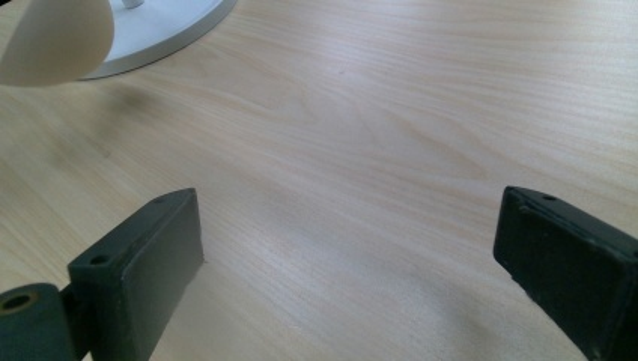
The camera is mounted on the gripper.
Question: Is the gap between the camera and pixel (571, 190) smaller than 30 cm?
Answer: Yes

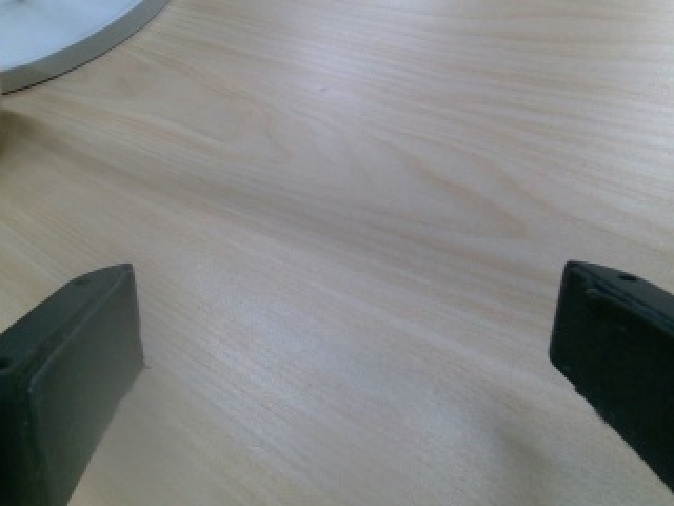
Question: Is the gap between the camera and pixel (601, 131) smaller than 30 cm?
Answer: Yes

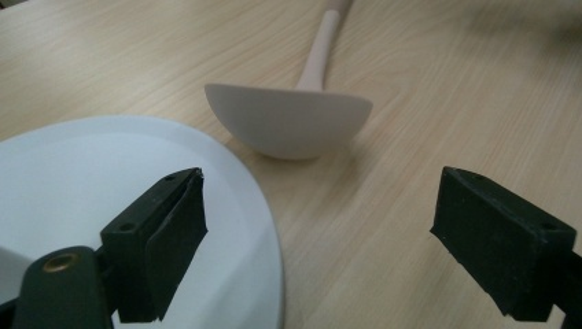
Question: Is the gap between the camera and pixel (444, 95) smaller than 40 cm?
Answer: Yes

